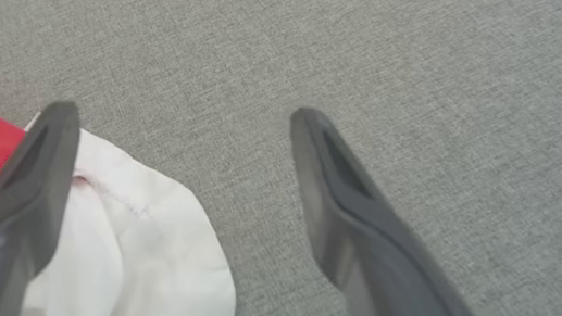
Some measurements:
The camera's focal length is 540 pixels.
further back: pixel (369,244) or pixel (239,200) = pixel (239,200)
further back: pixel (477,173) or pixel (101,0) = pixel (101,0)
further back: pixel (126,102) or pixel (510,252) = pixel (126,102)
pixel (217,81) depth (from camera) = 22.0 centimeters
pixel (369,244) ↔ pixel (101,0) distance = 22.0 centimeters
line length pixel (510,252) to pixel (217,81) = 11.5 centimeters
